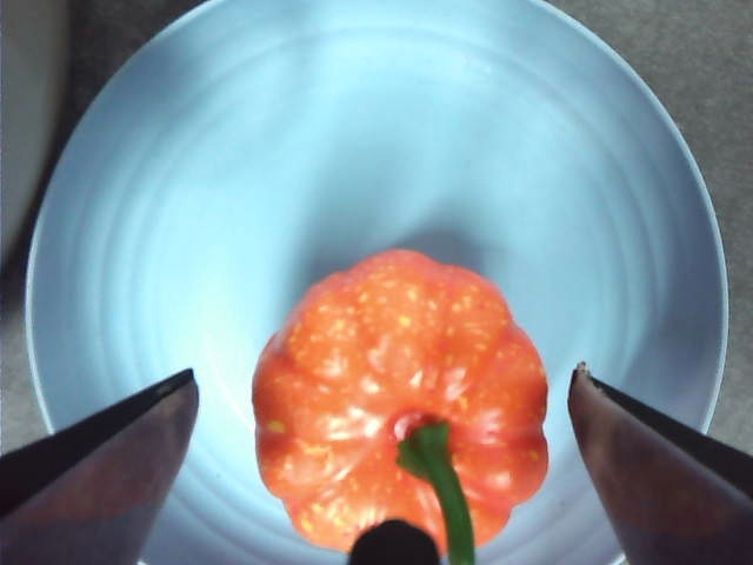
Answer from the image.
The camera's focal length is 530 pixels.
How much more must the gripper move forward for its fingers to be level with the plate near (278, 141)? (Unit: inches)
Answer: 2.5
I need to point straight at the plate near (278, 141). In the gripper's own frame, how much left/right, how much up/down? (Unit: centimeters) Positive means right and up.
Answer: -3.5, 5.2
